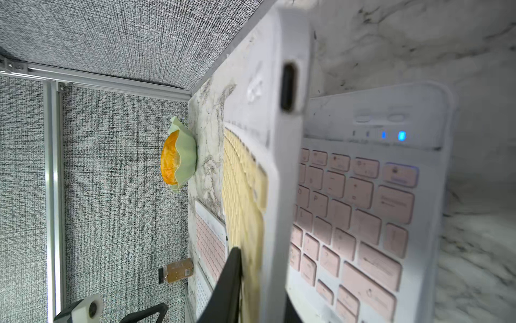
How much space is there between your fingertips and the pink keypad seen at (334, 179)?
A: 7.0 centimetres
B: 10.7 centimetres

A: 7.0 centimetres

